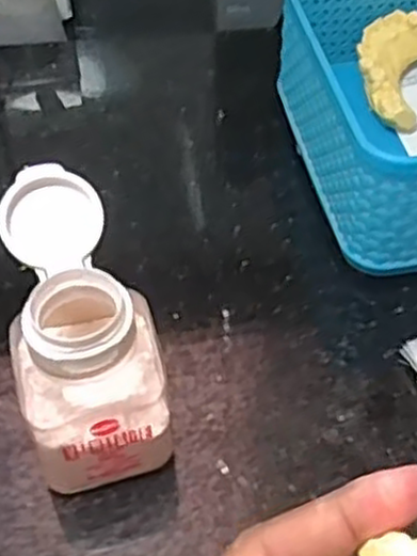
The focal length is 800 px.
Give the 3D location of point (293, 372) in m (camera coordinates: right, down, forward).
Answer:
(0.031, 0.034, 0.286)

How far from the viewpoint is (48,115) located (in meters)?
0.37

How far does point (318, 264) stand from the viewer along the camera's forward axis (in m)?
0.31

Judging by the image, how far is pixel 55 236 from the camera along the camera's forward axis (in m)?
0.23

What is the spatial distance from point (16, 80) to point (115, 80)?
0.05 m

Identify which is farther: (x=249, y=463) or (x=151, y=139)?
(x=151, y=139)

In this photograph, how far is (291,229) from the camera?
12.70 inches

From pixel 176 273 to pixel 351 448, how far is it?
3.79 inches

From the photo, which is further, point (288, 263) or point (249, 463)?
point (288, 263)

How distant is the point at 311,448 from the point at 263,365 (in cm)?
3.6

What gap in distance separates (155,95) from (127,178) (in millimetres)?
58

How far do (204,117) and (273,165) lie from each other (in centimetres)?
4.7

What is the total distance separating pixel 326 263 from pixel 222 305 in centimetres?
4.5

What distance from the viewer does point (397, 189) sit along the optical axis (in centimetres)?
26.7

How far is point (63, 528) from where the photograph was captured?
251 mm

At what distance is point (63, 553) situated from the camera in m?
0.25

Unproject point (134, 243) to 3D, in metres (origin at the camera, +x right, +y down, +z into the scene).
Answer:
(-0.029, -0.014, 0.322)

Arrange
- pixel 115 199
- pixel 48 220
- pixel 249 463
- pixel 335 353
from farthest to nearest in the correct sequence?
pixel 115 199, pixel 335 353, pixel 249 463, pixel 48 220

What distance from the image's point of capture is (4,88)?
15.19 inches

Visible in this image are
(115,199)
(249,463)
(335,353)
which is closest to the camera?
(249,463)

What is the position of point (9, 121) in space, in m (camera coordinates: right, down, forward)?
(-0.091, -0.072, 0.366)

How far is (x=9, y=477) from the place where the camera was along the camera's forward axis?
0.850 feet

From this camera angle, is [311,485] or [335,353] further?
[335,353]
